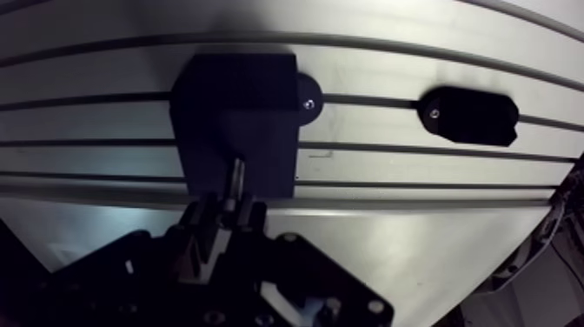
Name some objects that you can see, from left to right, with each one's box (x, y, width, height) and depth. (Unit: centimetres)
1. black plastic bracket: [169, 54, 153, 144], 18.1 cm
2. black plastic bracket: [416, 86, 103, 60], 24.3 cm

